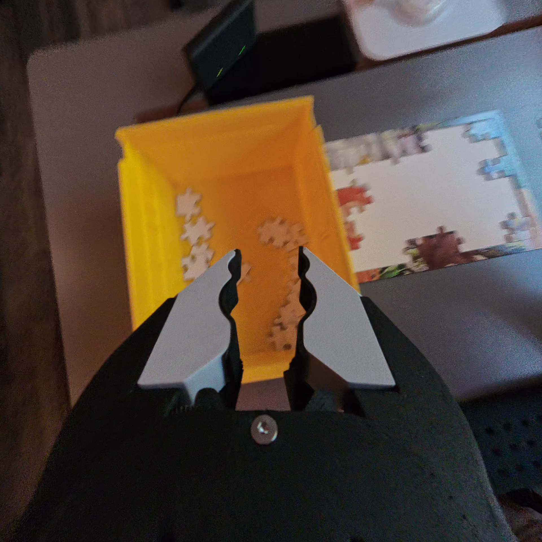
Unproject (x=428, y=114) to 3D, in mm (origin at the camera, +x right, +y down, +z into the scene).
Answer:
(239, -238, 346)

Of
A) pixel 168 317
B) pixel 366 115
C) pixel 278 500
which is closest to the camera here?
pixel 278 500

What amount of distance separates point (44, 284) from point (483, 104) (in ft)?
5.17

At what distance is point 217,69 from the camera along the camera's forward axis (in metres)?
0.34

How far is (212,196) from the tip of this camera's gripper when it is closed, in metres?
0.22

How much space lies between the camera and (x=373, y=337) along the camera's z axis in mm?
76

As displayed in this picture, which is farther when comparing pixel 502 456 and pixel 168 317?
pixel 502 456

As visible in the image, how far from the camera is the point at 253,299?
31.2 centimetres

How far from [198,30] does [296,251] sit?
0.41 meters

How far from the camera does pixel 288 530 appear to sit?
3.8 cm

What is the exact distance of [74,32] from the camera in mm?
1224

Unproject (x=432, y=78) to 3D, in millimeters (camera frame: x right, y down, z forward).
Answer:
(252, -301, 354)

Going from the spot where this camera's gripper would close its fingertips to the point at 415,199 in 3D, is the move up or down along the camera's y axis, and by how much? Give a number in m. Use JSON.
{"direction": "up", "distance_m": 0.089}

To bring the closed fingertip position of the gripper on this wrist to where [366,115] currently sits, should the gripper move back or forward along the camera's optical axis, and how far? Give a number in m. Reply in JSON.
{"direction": "forward", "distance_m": 0.196}

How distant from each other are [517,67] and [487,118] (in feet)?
0.34

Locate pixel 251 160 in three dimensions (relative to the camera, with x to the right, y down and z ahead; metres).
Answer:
(-0.028, -0.154, 0.315)

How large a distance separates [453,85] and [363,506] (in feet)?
1.72

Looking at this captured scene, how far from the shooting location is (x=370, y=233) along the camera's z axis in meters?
0.32

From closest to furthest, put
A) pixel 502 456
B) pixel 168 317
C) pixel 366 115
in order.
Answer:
pixel 168 317, pixel 502 456, pixel 366 115

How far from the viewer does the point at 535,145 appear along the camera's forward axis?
0.33 meters

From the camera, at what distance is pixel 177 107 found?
1.177 feet

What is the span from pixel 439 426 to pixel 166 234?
1.029ft

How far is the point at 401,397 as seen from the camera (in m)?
0.06

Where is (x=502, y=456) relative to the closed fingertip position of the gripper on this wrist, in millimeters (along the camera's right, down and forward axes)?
(270, 231, 112)

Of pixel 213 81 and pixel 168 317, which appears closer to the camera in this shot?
pixel 168 317

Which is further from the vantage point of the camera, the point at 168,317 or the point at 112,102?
the point at 112,102

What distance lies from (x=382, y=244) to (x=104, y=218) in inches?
15.97
